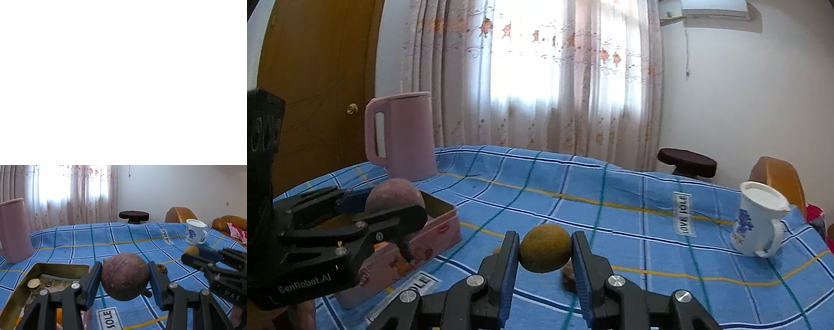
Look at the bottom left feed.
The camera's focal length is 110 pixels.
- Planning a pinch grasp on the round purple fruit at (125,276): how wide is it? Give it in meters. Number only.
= 0.046
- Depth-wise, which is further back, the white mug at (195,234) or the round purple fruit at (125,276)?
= white mug
